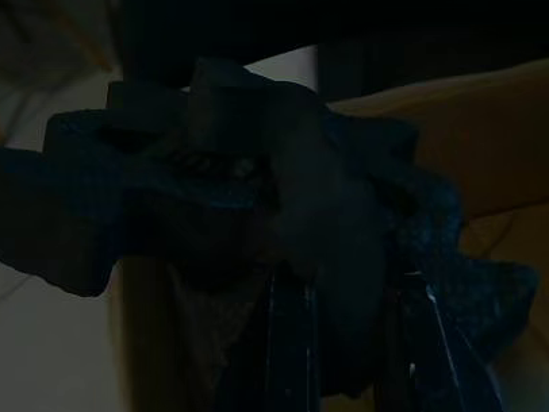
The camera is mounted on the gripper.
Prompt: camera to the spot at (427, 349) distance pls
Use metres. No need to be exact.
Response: About 0.08m.

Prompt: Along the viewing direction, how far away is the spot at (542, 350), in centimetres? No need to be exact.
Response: About 44cm.

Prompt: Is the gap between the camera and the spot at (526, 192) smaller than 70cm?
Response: Yes.

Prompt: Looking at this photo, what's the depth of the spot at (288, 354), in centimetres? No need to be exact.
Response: About 8cm.

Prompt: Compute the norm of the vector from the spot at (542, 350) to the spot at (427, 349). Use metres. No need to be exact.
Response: About 0.43m.

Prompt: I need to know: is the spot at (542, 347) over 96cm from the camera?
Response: No.

